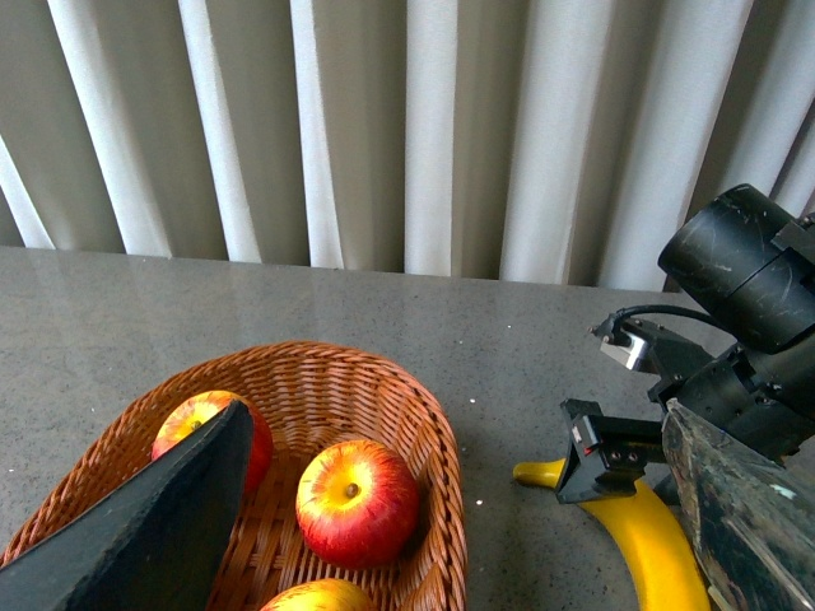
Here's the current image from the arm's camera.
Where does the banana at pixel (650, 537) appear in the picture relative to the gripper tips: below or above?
below
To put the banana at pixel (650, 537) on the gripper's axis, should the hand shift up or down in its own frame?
down
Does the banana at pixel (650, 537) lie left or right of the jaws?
right
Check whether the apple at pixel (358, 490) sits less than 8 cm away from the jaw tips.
no
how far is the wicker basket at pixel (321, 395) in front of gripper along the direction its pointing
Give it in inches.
10 in
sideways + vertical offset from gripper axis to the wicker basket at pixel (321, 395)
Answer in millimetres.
left: 78 mm / down: 194 mm
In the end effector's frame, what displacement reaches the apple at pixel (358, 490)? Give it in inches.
left: 1 in / down: 6 in / forward: 5 in
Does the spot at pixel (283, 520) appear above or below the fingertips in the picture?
below
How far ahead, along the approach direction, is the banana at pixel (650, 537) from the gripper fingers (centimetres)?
12 cm
